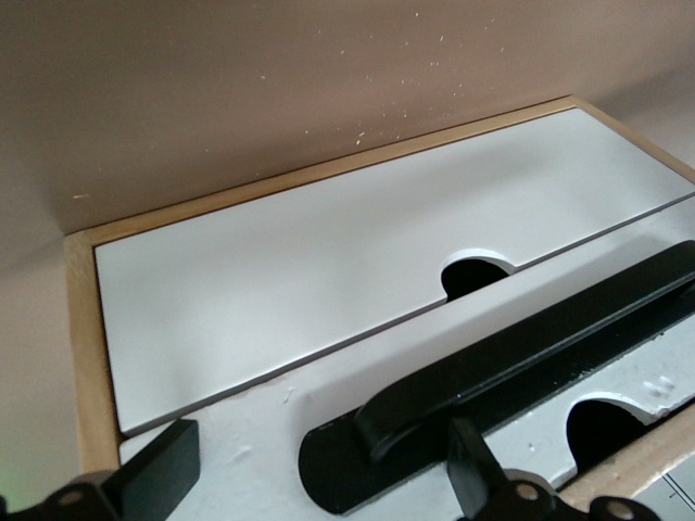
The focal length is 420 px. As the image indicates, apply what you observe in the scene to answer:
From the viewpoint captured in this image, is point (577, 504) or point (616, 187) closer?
point (577, 504)

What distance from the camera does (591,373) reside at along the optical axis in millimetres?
171

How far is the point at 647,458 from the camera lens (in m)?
0.152

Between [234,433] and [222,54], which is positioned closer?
[234,433]

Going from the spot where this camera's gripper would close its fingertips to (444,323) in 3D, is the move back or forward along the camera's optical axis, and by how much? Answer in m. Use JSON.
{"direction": "forward", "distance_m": 0.025}

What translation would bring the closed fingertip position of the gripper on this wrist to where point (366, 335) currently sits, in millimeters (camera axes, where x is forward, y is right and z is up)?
(24, 17, 31)

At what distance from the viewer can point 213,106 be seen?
19.9 cm

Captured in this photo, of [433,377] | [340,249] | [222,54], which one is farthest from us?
[340,249]

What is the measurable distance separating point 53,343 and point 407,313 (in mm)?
216

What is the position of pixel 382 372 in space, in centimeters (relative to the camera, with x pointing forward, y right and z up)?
(17.4, 1.3, -4.5)

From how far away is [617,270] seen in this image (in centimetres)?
20.8

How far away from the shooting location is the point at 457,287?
20.6 cm

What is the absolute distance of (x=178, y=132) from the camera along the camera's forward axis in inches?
7.89

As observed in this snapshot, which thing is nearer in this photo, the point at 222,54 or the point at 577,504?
the point at 577,504

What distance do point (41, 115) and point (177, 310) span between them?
0.096m

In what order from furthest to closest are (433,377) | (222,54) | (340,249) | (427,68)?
1. (427,68)
2. (340,249)
3. (222,54)
4. (433,377)

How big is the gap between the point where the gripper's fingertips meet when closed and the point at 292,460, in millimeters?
19

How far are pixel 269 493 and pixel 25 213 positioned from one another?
16.6cm

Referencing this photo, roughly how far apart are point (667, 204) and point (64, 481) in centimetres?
50.0

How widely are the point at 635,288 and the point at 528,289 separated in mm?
43

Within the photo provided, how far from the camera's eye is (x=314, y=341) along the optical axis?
184 mm

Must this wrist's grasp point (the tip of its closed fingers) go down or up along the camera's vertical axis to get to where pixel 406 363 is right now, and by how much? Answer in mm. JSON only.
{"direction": "up", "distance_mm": 21}

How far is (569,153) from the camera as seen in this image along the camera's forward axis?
0.275 m

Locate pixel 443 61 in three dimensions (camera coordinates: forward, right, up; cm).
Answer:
(24.4, 5.4, 11.9)

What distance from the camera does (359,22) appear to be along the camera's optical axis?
8.05 inches

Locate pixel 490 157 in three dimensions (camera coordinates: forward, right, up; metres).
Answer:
(0.271, 0.090, 0.069)

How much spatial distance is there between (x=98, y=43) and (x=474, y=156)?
0.687 ft
